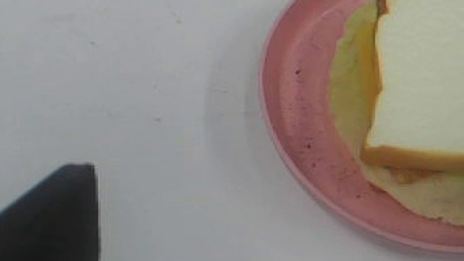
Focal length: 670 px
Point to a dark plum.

I don't see a dark plum.

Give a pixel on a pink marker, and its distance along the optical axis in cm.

This photo doesn't show any pink marker.

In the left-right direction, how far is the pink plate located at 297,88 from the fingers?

Maybe 1.0cm right.

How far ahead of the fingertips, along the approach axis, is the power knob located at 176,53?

I don't see any power knob in this image.

